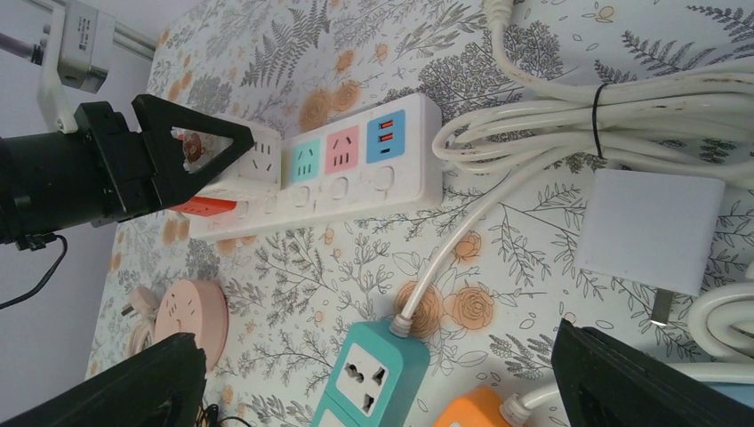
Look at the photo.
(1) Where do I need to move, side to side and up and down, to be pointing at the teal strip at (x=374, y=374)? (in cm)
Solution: 0.7 centimeters to the left and 12.0 centimeters down in the tool frame.
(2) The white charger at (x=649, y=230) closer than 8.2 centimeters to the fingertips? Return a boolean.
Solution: False
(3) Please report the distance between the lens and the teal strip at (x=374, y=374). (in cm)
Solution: Depth: 23.9 centimeters.
